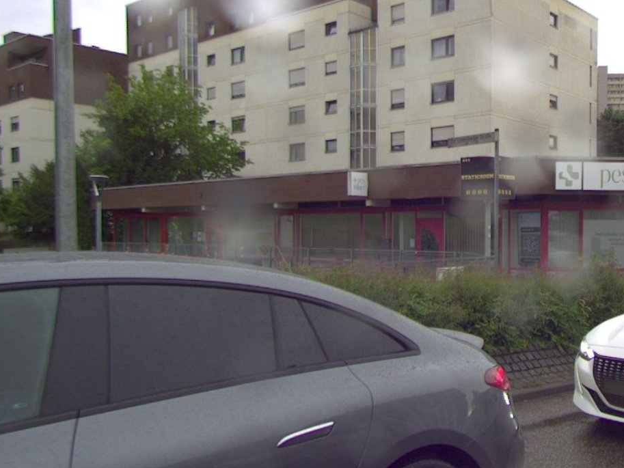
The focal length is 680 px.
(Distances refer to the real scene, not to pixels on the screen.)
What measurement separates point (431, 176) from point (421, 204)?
6.47 feet

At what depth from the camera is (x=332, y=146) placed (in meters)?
49.4

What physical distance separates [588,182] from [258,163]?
38193 mm

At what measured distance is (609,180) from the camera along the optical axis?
19.3 metres

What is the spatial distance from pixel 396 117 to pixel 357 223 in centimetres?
1963

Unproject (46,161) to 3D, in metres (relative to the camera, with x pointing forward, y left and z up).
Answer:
(62.62, 22.51, 5.96)

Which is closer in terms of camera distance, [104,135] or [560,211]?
[560,211]

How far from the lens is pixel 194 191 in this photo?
3246cm

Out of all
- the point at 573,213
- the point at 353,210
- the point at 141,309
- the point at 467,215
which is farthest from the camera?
the point at 353,210

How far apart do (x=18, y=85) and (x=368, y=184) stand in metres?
51.0

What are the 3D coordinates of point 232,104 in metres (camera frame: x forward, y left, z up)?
(57.68, 6.34, 10.21)

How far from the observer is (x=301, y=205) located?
28878mm

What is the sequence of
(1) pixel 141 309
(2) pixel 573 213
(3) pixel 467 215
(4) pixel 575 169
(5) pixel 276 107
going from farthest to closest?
(5) pixel 276 107, (3) pixel 467 215, (2) pixel 573 213, (4) pixel 575 169, (1) pixel 141 309

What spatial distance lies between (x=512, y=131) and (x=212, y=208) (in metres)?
19.8

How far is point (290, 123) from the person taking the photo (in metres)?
52.5

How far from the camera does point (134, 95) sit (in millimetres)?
41082

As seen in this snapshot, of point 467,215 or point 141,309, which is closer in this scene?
point 141,309

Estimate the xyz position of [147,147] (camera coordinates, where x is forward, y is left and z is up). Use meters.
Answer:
(41.83, 9.41, 4.86)

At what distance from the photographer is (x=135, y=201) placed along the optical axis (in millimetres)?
36210

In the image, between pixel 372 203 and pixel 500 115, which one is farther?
pixel 500 115

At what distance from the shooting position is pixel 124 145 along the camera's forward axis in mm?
40192

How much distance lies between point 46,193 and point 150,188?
1114 inches

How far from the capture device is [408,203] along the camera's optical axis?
24.6 metres
